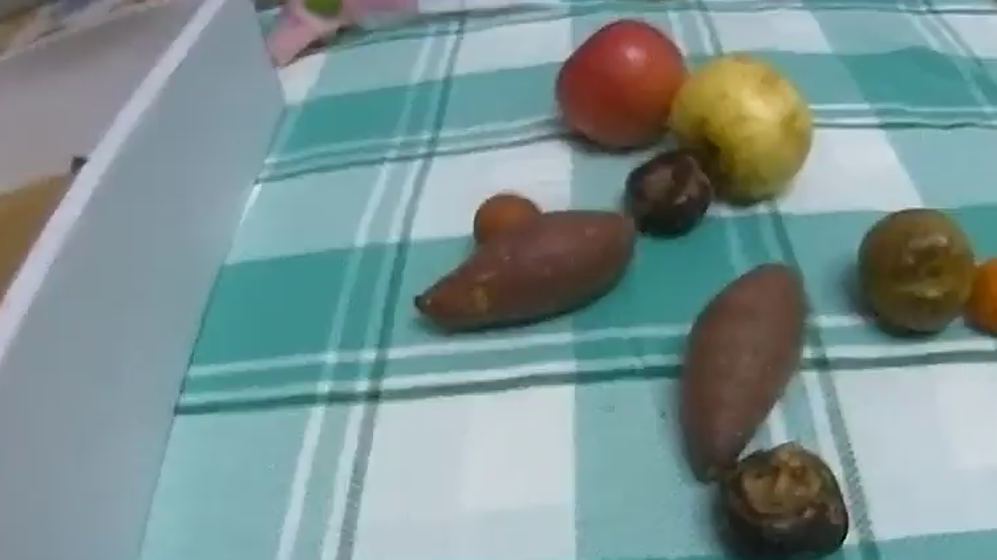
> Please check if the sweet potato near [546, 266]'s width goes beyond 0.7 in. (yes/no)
yes
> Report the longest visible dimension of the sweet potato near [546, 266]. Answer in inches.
3.5 in
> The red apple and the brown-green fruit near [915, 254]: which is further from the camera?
the red apple
